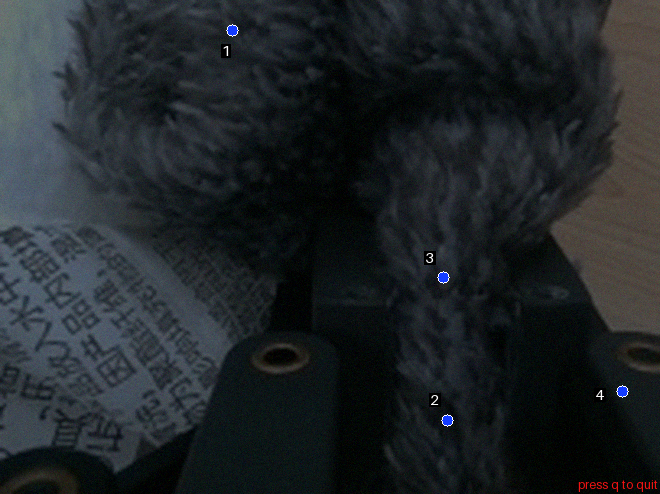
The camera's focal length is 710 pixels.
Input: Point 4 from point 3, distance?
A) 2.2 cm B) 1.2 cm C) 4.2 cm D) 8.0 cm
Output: A
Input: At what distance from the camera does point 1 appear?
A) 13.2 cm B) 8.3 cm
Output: B
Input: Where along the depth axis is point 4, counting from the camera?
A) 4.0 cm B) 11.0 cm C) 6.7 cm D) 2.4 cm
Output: C
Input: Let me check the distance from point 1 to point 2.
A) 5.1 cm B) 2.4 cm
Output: A
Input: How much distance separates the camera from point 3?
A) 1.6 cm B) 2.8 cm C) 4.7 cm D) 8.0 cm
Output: D
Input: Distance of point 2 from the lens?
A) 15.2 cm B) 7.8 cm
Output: B
